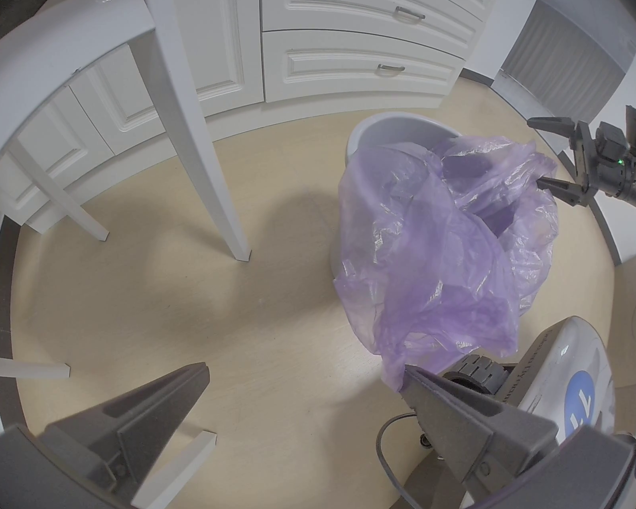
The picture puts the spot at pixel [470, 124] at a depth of 786 millimeters.
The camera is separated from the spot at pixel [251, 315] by 332 millimeters.
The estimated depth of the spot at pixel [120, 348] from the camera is 262 millimeters.
